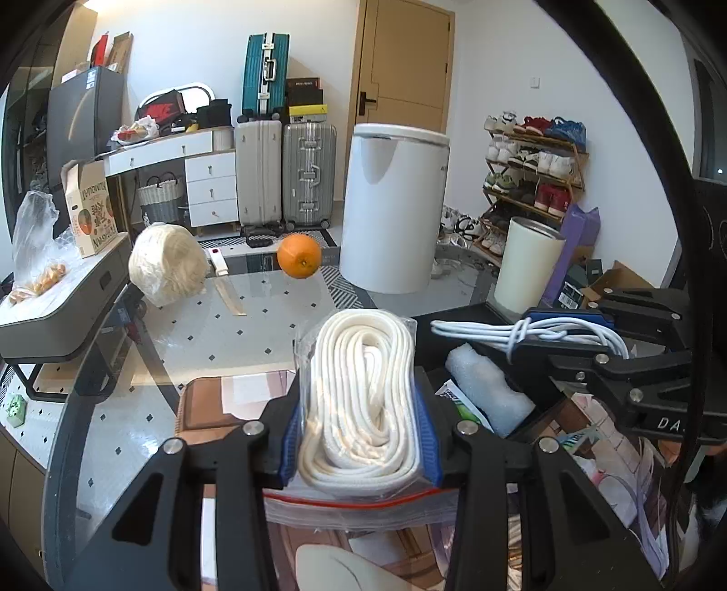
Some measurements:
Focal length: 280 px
Prompt: I need to know if point (417,226) is closer than 50 cm to the camera.
Response: Yes

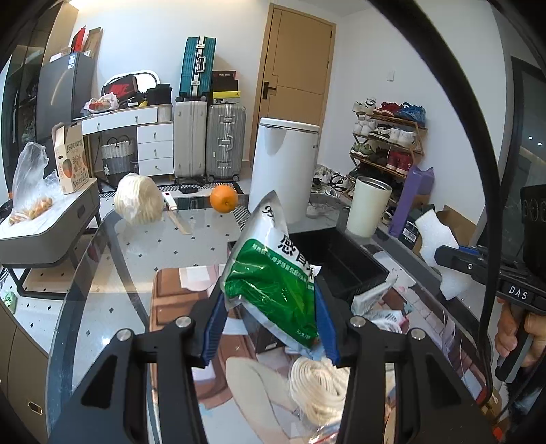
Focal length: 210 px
Prompt: I need to know if point (347,96) is closer than 370 cm to the camera.
Response: Yes

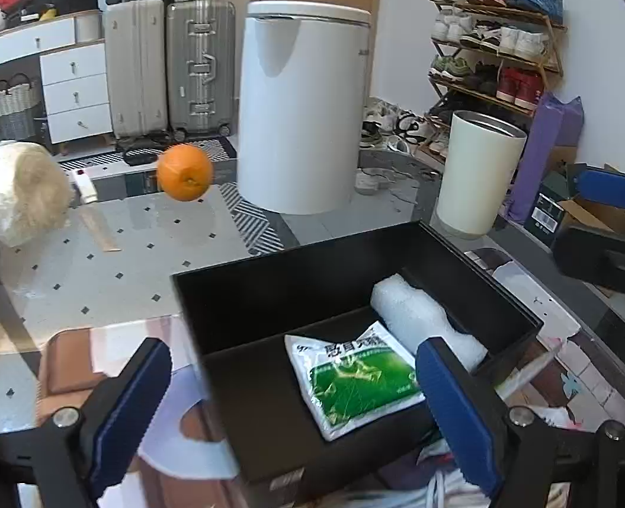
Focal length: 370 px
Prompt: I need to know if point (262,100) is closer than 60 cm to the camera.
Response: Yes

